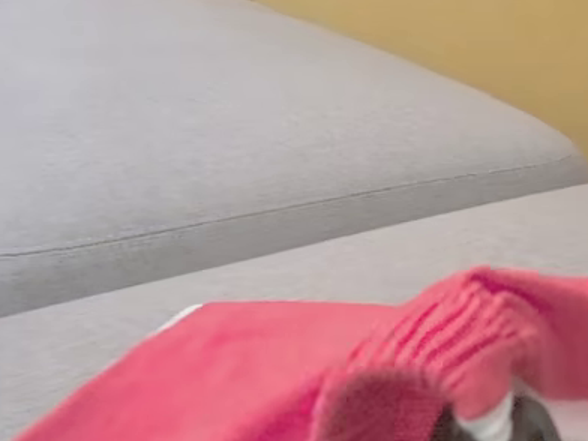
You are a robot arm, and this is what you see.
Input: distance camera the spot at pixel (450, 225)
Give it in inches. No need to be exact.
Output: 16 in
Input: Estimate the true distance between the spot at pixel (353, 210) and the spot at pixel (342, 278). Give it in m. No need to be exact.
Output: 0.24 m
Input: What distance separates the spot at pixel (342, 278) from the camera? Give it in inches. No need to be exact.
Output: 14 in
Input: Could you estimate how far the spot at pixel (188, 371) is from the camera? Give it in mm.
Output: 240 mm
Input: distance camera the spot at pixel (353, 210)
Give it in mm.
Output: 581 mm
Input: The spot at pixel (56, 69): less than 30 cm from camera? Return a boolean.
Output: False
